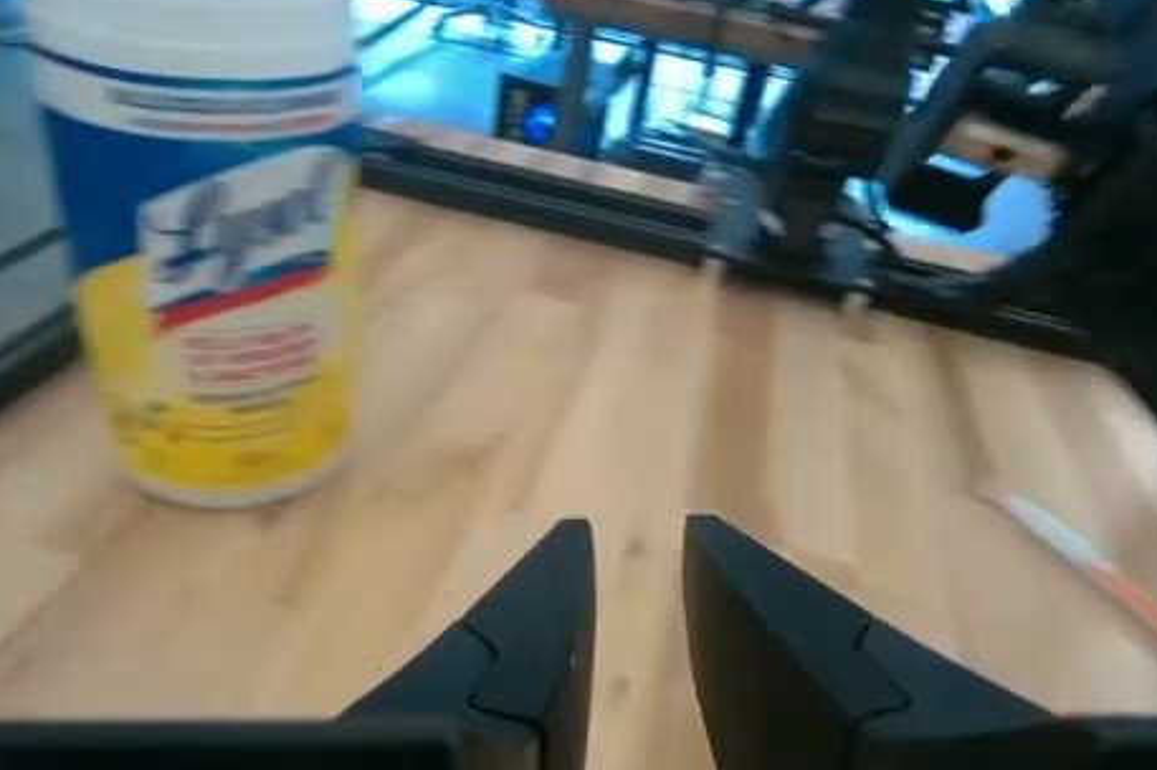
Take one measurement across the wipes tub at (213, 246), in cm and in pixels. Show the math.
Actual span ~ 9.7 cm
Edges: (64, 225), (348, 225)
Span in pixels = 348 - 64 = 284 px
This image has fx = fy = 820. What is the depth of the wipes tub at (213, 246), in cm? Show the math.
Distance from the camera = focal length * actual span / span in pixels = 820 * 9.7 / 284 = 28.0 cm
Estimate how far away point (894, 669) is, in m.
0.065
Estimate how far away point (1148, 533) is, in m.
0.439
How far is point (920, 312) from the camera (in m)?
0.615
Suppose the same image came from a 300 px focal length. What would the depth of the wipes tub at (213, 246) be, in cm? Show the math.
Distance from the camera = focal length * actual span / span in pixels = 300 * 9.7 / 284 = 10.2 cm
